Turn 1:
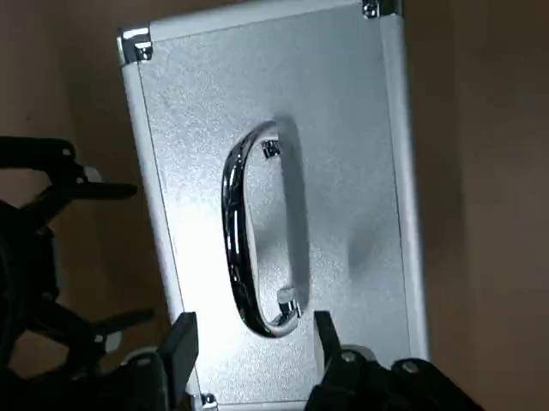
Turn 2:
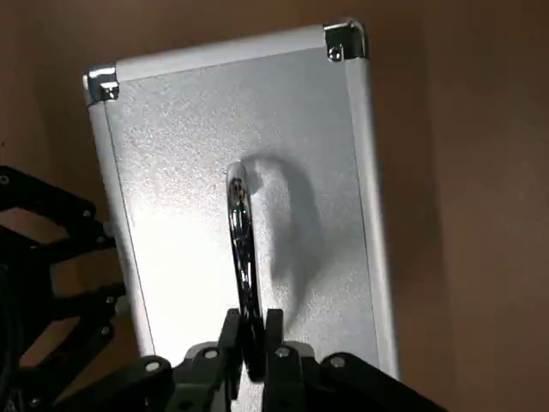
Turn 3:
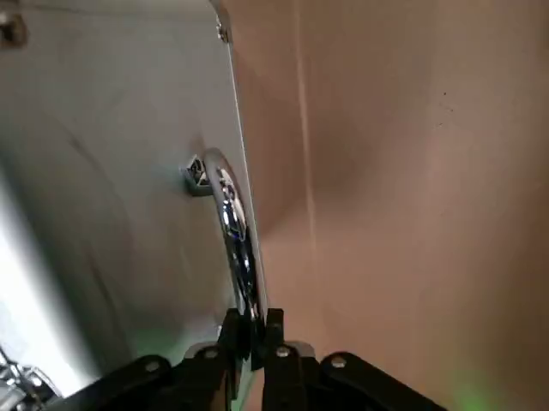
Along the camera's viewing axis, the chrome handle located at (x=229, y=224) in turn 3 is 14.1 cm out.
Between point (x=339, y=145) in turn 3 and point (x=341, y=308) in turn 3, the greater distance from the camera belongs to point (x=341, y=308) in turn 3.
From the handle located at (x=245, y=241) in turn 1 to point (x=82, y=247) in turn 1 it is 31.9 cm.
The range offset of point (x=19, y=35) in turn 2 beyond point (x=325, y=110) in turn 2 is 16.9 cm.
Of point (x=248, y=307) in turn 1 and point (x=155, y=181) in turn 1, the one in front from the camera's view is point (x=248, y=307) in turn 1.
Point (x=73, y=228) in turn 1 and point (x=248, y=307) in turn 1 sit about 32.0 cm from each other.
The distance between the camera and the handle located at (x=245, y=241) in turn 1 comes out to 14.3 cm.
